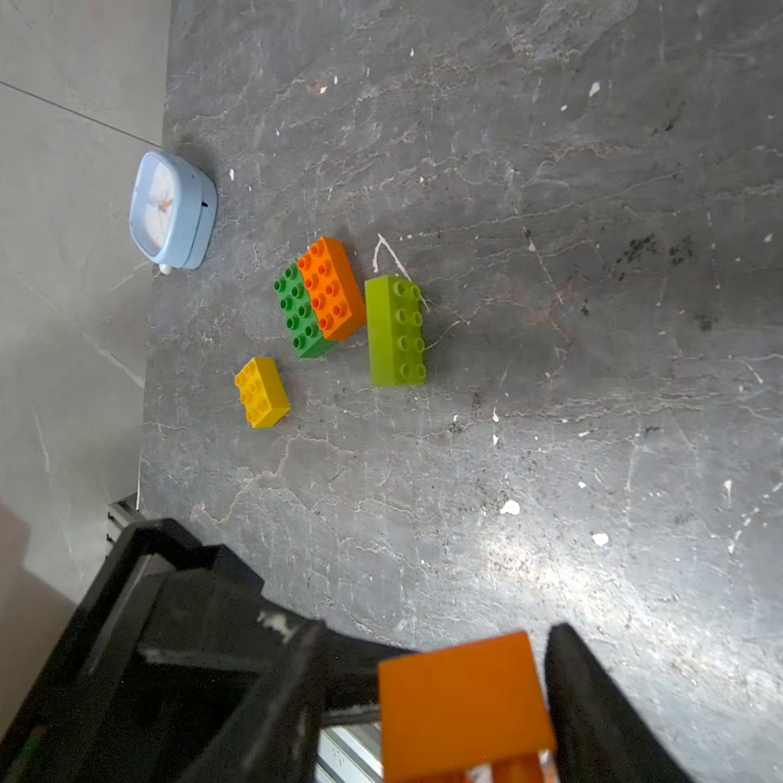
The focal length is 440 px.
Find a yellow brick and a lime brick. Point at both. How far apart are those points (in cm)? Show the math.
Yellow brick: pixel (262, 391), depth ≈ 36.0 cm
Lime brick: pixel (396, 333), depth ≈ 27.1 cm
Difference in the image plane ≈ 12.4 cm
Depth difference = 36.0 - 27.1 = 8.9 cm
Total distance = sqrt(difference in the image plane^2 + depth difference^2) = sqrt(12.4^2 + 8.9^2) = 15.3 cm
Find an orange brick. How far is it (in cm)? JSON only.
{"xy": [464, 698], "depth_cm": 8.0}
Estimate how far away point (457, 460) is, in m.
0.280
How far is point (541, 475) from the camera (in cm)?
24.9
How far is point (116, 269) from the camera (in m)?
0.542
